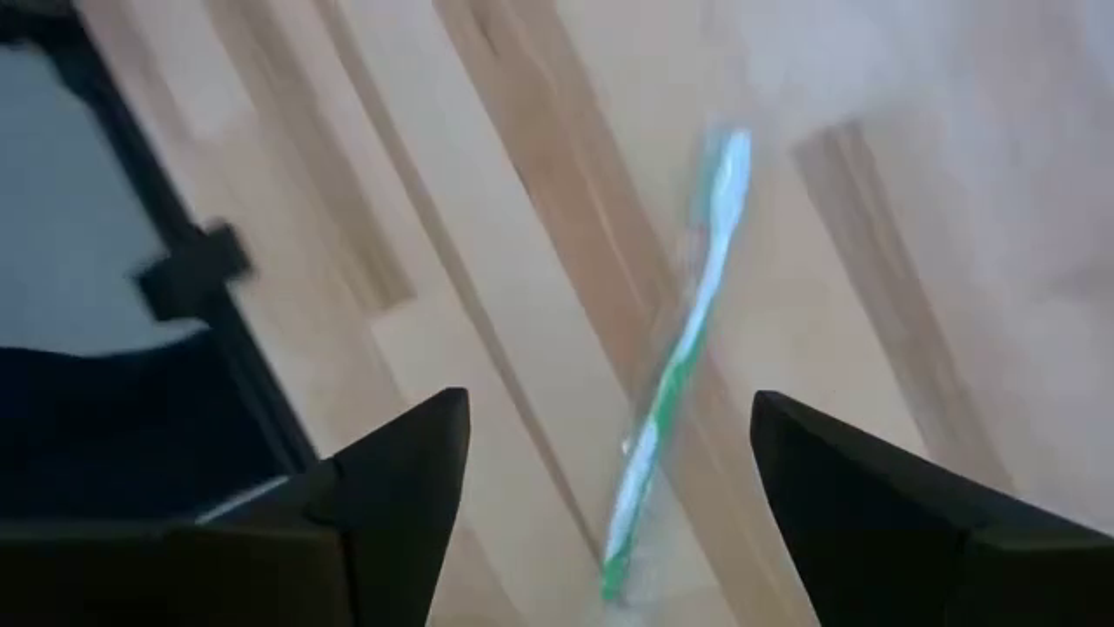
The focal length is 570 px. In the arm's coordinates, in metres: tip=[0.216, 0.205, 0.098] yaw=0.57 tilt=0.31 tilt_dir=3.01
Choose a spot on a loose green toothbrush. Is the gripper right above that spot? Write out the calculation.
Loose green toothbrush: pixel (676, 377)
Going straight down, the gripper lands at: (654, 320)
Offset right in the image ≈ 0.009 m
Offset up in the image ≈ -0.021 m
Image right, in the arm's axes = (cos(yaw), sin(yaw)) = (cos(0.57), sin(0.57)) = (0.842, 0.540)
Image up, in the arm's axes = (-sin(yaw), cos(yaw)) = (-0.540, 0.842)
Move = offset right · image right + offset up · image up = 0.009 · (0.842, 0.540) + (-0.021) · (-0.540, 0.842) = (0.019, -0.013) m
Target = tip + move = (0.216, 0.205) + (0.019, -0.013) = (0.235, 0.192) m
Length of the move = √(0.019² + (-0.013)²) = 0.023 m
Lined up (within 0.02 m)? 0.023 ≥ 0.02, so no
